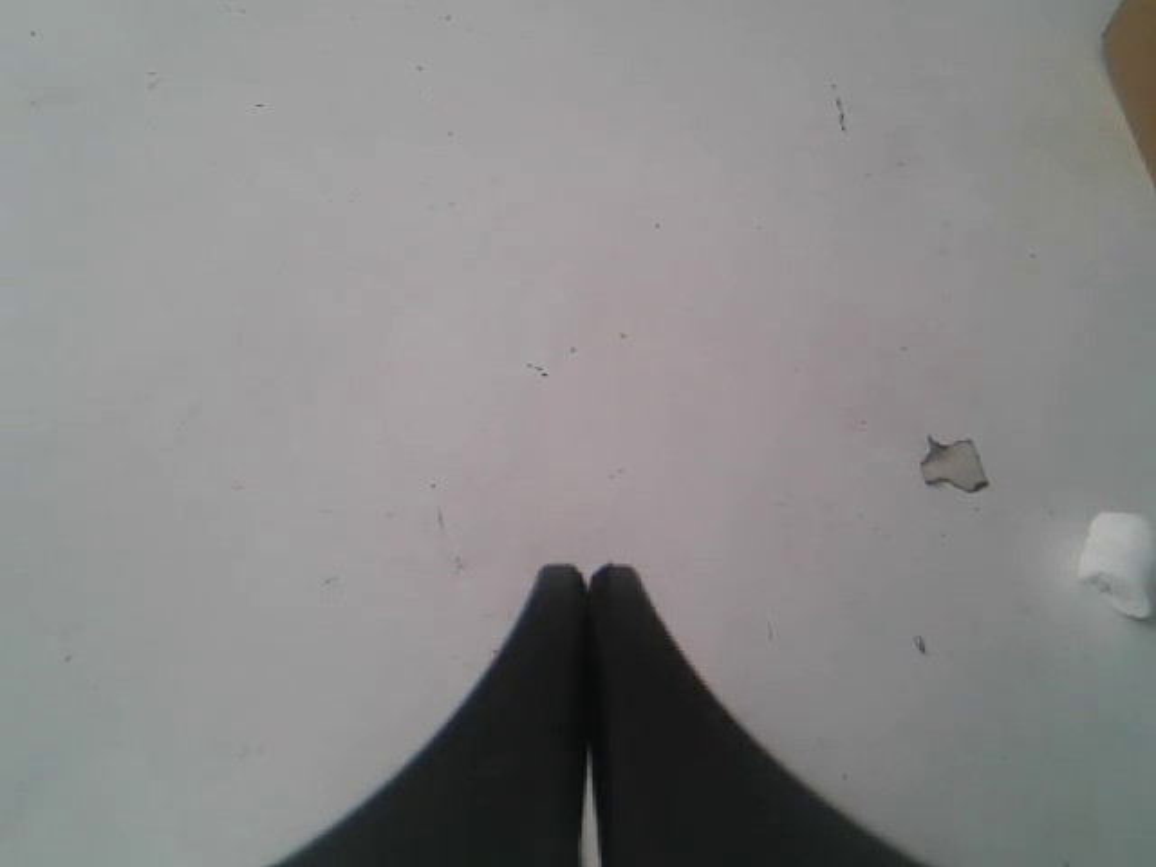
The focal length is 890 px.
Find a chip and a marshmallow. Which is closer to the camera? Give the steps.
Chip: at (956, 463), depth: about 29.5 cm
Marshmallow: at (1120, 562), depth: about 25.2 cm
Comparison: 25.2 < 29.5
Closer: marshmallow
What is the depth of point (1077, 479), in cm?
29.3
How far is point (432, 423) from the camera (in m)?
0.291
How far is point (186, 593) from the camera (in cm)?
24.9
